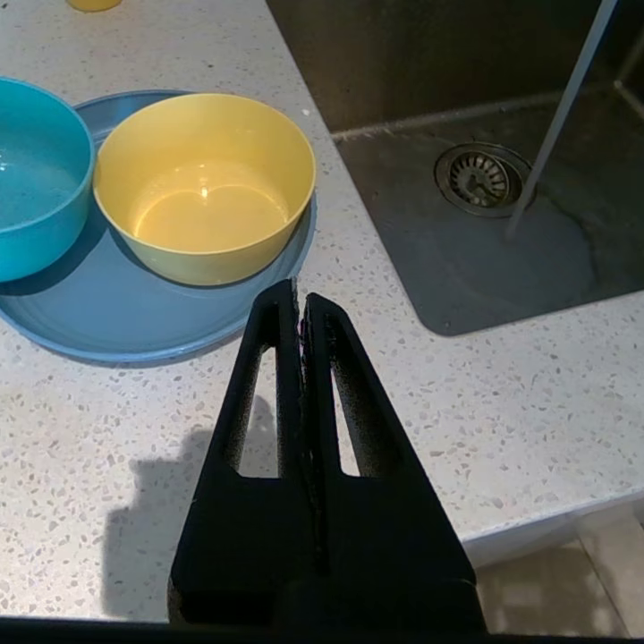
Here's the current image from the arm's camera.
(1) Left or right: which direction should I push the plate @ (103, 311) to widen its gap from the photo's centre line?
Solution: Left.
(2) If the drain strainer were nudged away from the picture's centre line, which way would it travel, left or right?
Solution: Right.
